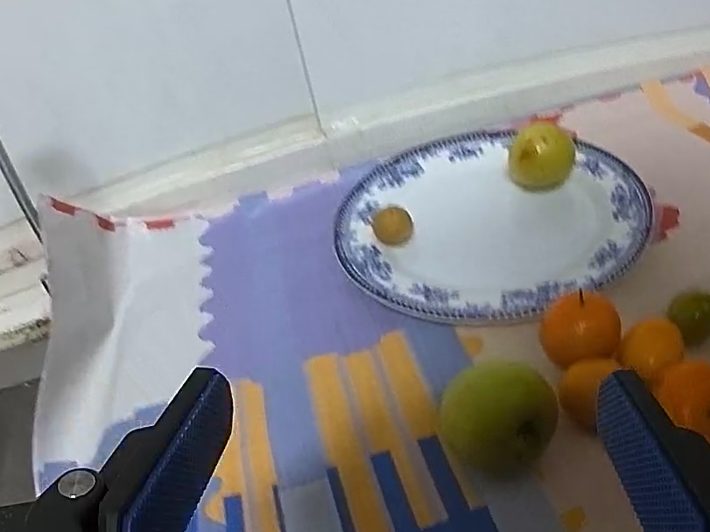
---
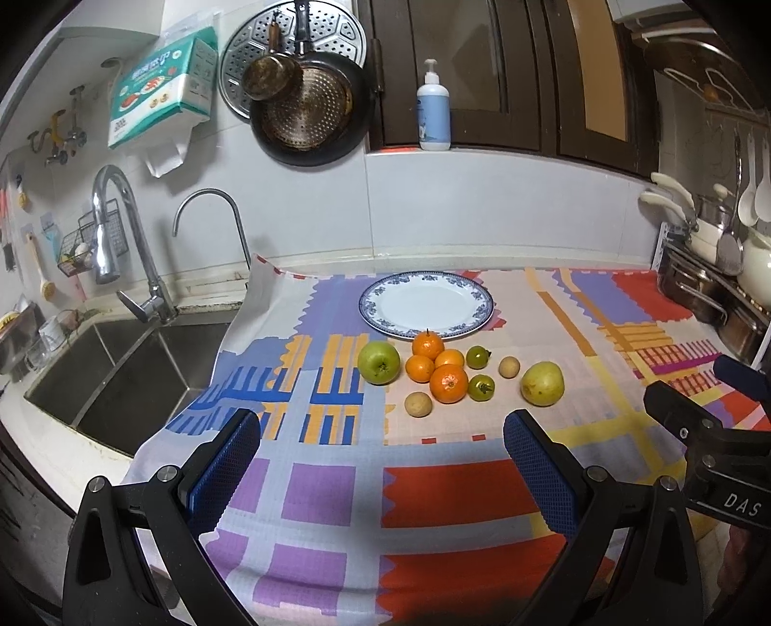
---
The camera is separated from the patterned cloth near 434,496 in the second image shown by 0.220 m.
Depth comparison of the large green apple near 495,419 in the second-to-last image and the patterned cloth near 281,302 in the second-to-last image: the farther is the patterned cloth.
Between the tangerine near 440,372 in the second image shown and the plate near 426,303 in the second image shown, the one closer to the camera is the tangerine.
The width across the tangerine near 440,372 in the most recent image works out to 0.040 m.
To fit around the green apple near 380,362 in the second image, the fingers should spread 0.049 m.
